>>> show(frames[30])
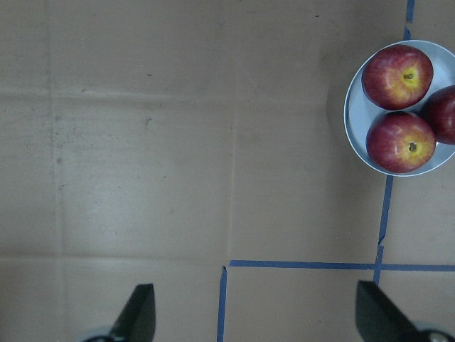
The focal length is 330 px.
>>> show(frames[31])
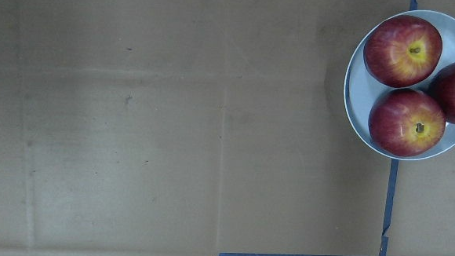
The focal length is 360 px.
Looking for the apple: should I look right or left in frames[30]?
right
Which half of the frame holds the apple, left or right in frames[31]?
right
